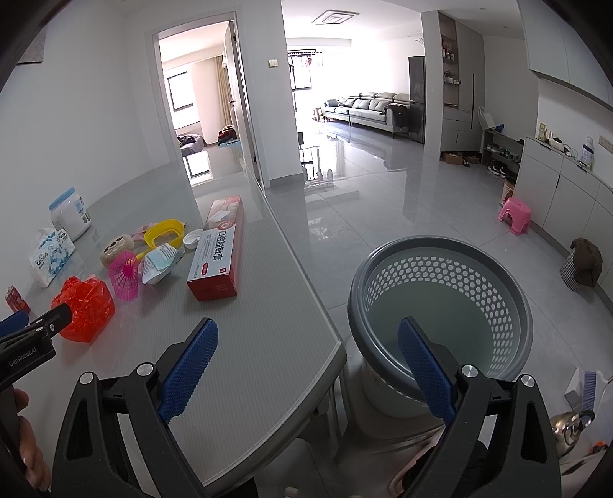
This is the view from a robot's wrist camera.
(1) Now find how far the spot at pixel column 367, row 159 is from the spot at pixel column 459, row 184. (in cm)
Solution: 123.5
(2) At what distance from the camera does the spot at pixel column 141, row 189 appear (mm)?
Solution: 713
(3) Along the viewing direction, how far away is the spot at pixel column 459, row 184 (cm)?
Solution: 217.3
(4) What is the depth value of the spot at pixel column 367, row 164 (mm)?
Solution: 2711
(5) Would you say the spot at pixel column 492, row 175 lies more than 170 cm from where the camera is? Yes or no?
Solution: Yes.
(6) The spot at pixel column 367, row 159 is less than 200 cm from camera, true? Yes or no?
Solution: No.
